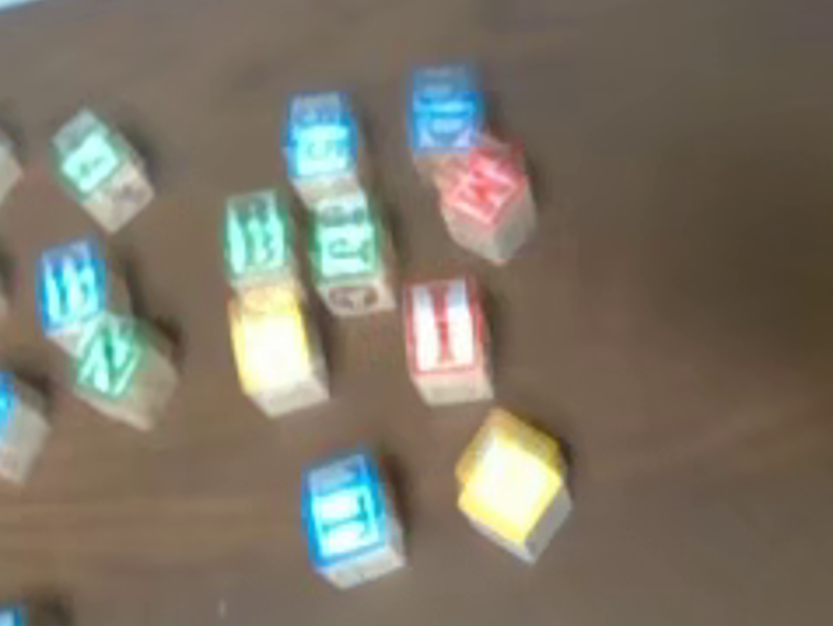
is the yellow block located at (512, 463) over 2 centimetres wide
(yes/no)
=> yes
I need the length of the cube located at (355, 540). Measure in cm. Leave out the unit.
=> 4.7
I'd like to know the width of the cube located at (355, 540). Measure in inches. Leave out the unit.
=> 1.3
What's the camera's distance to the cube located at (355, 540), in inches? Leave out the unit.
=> 17.0
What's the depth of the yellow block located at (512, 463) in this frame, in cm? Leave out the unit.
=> 43.3
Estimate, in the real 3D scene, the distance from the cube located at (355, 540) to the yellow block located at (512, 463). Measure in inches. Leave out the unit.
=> 2.6
